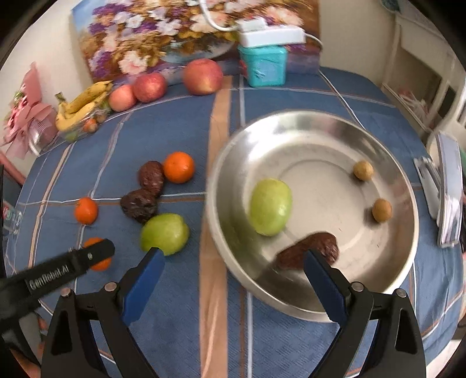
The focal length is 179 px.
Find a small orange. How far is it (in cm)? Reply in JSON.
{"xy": [178, 167], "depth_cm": 18.3}
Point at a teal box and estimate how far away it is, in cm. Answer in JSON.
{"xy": [263, 65], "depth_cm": 24.7}
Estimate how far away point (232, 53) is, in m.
0.288
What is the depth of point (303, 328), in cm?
11.6
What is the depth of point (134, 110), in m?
0.309
